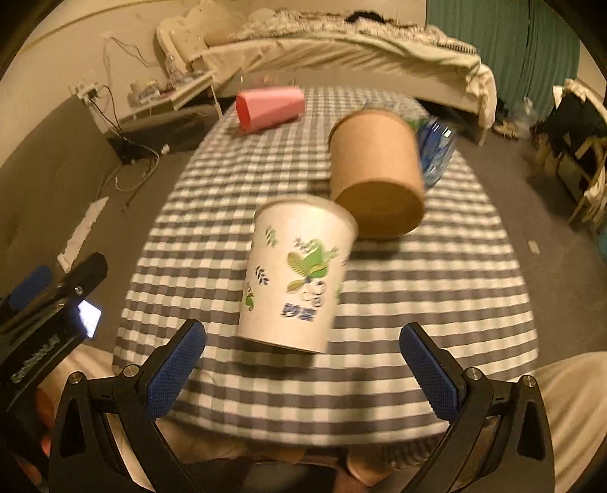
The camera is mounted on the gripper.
lens-to-point (392, 168) distance:
14.0 cm
camera proximity point (445, 100) vs point (156, 323):
point (156, 323)
depth at point (251, 393):
13.3 cm
depth of point (305, 212):
12.2 cm
point (279, 351) z-depth:
14.9 cm
